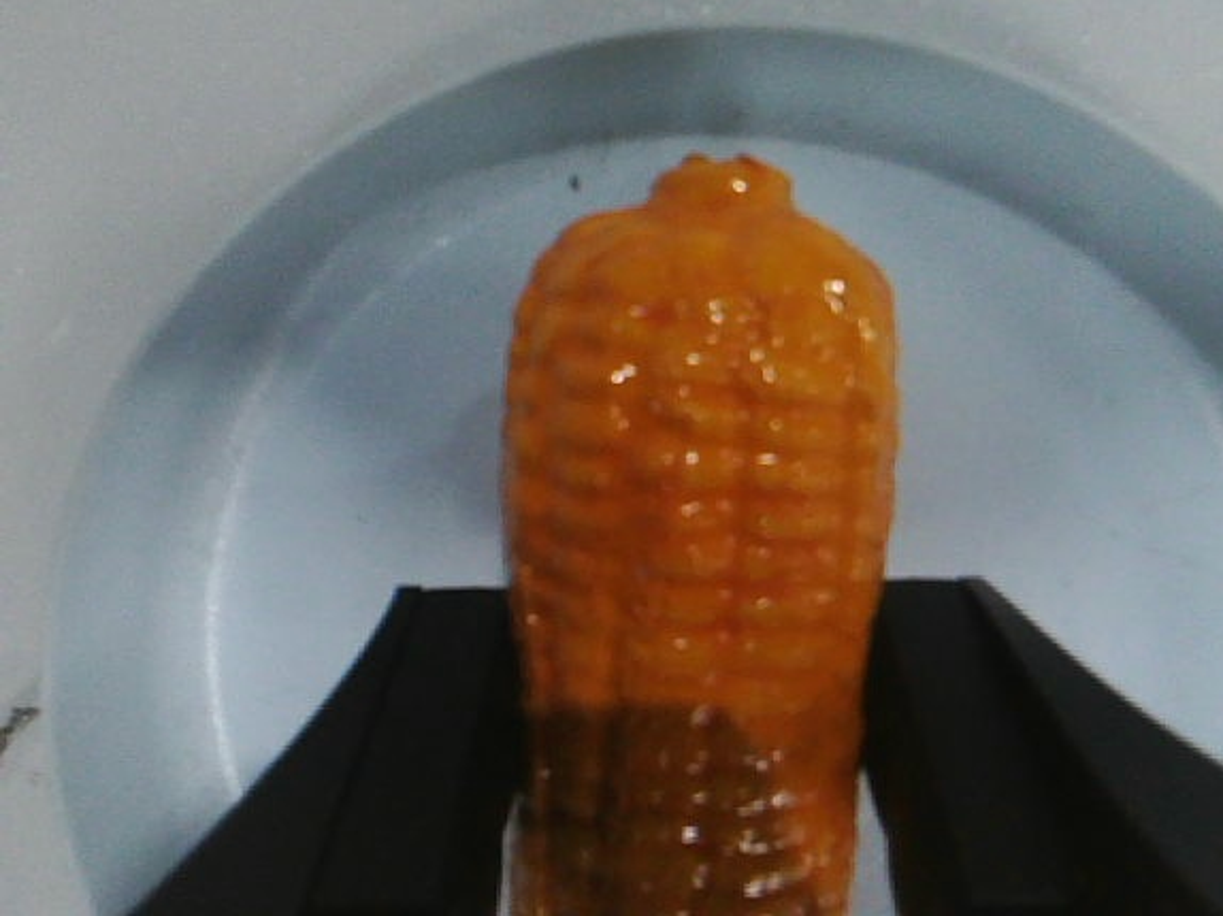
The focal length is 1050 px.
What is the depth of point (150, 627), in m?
0.15
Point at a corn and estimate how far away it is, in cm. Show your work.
Pixel: (704, 367)
Edges: (508, 535), (885, 535)
Apparent size = 885 − 508 = 377 px
Real size ≈ 3.8 cm
Distance from the camera = focal length × real size ÷ apparent size = 1050 × 3.8 ÷ 377 = 10.6 cm
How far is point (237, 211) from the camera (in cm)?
15.2
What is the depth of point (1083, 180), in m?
0.14
